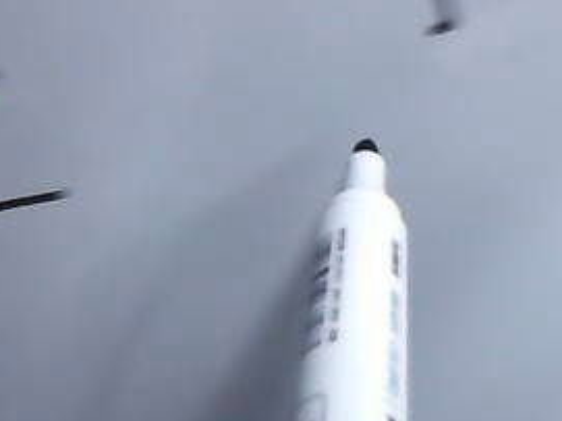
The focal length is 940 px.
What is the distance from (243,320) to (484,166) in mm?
72

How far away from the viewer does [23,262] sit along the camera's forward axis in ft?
0.78

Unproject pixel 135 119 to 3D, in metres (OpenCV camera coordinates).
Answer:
(-0.029, -0.019, 0.204)

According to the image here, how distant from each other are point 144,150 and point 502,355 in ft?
0.29

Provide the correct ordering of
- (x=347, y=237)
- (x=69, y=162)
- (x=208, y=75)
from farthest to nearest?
1. (x=69, y=162)
2. (x=208, y=75)
3. (x=347, y=237)

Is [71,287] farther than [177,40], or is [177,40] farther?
[71,287]

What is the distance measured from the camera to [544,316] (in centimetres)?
19.2

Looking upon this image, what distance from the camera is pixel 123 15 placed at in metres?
0.19

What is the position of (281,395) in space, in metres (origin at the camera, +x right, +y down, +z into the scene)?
(0.000, 0.045, 0.230)

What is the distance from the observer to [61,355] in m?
0.25

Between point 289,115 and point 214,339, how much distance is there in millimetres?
64

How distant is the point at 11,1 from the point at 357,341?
11.8 cm

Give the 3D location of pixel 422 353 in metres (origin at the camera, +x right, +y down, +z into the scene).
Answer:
(0.031, 0.032, 0.208)

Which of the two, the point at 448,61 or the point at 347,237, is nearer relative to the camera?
the point at 347,237

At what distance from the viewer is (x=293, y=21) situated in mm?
180

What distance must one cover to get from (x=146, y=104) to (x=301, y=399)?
10.1 cm

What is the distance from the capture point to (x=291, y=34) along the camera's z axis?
18.2cm

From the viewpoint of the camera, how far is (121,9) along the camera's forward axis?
0.19 metres

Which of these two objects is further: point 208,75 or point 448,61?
point 208,75

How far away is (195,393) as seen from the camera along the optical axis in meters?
0.24

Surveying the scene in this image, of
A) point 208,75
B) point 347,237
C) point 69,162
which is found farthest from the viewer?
point 69,162

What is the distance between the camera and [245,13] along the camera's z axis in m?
0.18

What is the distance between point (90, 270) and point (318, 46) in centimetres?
8.5
